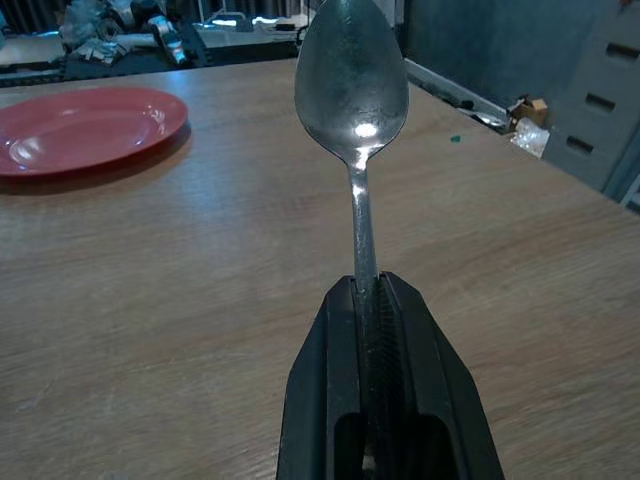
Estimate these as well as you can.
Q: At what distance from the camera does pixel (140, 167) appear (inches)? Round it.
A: around 15 inches
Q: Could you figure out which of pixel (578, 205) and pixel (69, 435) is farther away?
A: pixel (578, 205)
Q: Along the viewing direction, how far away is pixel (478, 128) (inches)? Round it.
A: around 17 inches
